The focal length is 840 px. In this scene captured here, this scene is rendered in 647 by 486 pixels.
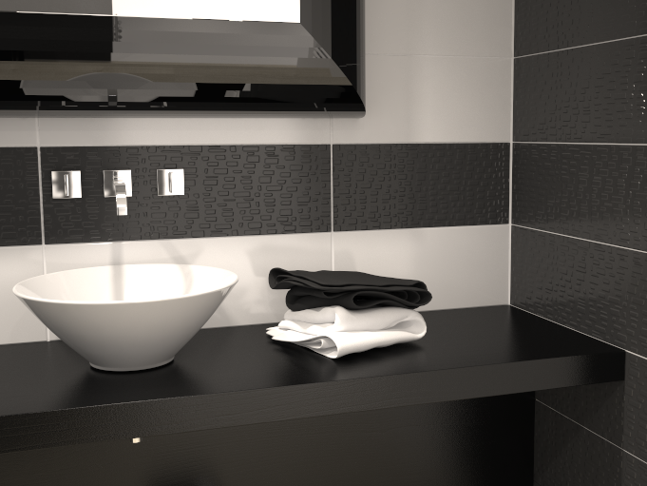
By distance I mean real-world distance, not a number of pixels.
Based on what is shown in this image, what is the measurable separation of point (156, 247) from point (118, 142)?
1.07 ft

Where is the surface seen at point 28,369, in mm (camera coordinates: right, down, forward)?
(-748, 320, 2188)

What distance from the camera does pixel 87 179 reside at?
8.06 feet

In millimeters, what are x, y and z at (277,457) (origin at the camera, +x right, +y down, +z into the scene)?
(-134, 637, 2522)

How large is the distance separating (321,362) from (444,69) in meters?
1.09

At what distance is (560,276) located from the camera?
101 inches

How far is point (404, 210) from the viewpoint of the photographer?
2739mm

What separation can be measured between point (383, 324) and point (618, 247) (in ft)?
2.23

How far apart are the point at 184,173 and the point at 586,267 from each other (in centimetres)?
122

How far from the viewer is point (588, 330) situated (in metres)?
2.43

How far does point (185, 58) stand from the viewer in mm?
2253

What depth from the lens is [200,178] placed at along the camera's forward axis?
2545 millimetres

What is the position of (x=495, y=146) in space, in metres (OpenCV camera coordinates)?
(0.58, -0.32, 2.80)

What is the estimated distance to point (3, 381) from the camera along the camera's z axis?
2.08 metres

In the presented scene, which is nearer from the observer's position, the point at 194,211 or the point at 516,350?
the point at 516,350

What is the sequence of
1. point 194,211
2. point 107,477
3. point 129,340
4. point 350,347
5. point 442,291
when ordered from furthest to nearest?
point 442,291 > point 194,211 > point 107,477 > point 350,347 > point 129,340

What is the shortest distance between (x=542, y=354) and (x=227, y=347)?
2.84 feet

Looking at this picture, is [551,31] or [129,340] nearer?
[129,340]

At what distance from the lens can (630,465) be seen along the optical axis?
227 centimetres

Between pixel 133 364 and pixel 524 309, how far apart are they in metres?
1.32

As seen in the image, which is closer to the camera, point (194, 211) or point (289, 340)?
point (289, 340)

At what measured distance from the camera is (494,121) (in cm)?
279

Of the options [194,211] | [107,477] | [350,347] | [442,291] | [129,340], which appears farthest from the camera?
[442,291]
